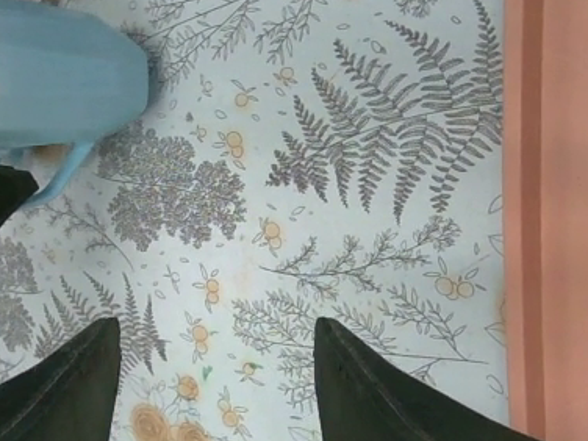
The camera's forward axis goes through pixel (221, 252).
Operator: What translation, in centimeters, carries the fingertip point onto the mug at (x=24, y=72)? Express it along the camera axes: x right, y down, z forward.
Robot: (-10.1, -11.2, 16.8)
